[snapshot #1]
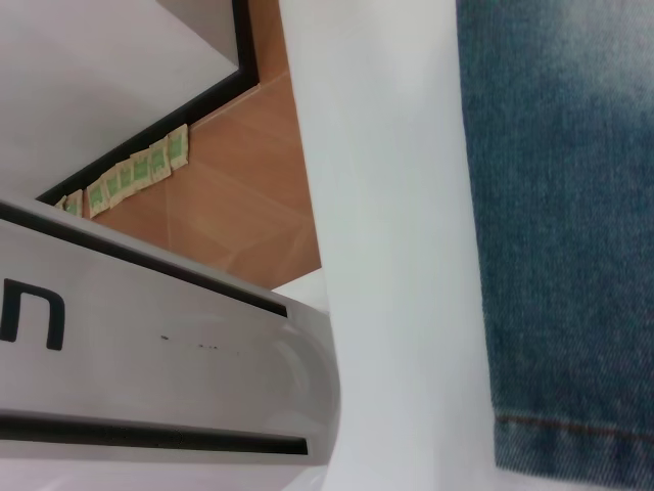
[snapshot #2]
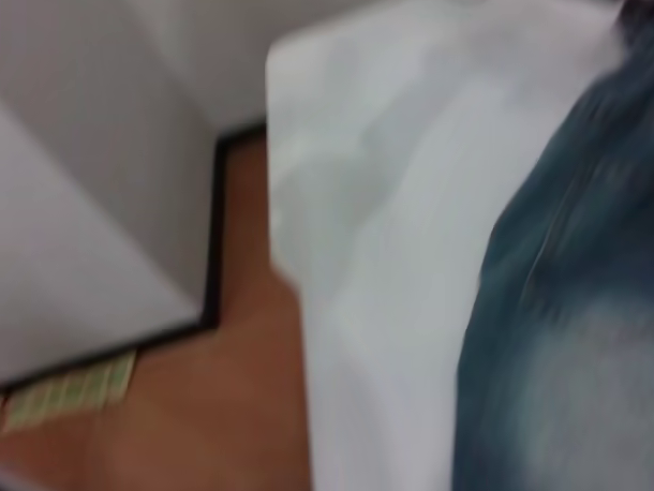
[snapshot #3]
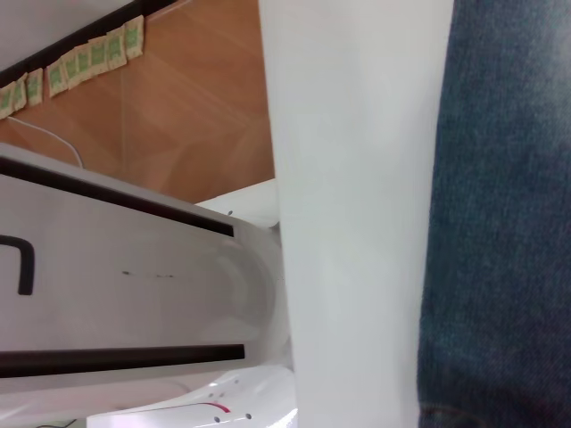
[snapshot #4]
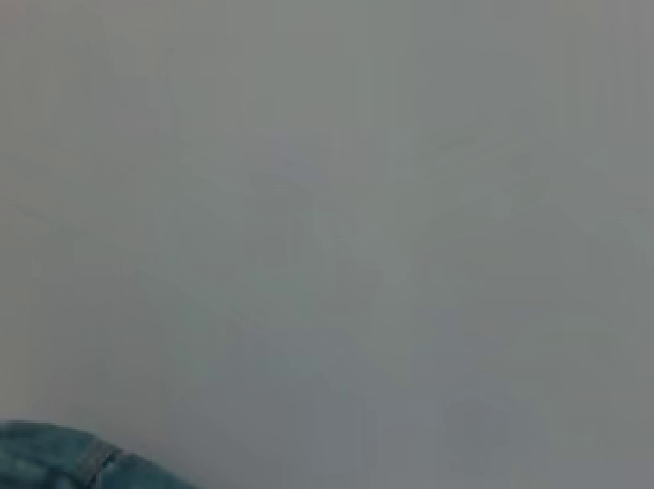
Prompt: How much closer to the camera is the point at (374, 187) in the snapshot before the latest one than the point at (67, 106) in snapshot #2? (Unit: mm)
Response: 1002mm.

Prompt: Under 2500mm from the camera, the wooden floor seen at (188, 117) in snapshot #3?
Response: Yep.

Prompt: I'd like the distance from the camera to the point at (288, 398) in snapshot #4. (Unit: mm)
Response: 498mm.

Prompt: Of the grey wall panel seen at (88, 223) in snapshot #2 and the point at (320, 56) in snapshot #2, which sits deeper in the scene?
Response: The grey wall panel seen at (88, 223) in snapshot #2.

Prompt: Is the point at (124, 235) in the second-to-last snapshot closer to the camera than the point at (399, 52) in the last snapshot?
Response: Nope.

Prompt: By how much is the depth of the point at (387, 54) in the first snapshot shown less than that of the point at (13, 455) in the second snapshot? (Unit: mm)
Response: 1222mm.

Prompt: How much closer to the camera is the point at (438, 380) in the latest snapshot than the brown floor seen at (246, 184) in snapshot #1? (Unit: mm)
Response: 877mm.

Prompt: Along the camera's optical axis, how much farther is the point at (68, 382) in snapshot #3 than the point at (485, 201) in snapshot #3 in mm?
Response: 167mm.

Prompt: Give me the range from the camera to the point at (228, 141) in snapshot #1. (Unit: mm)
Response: 1405mm.

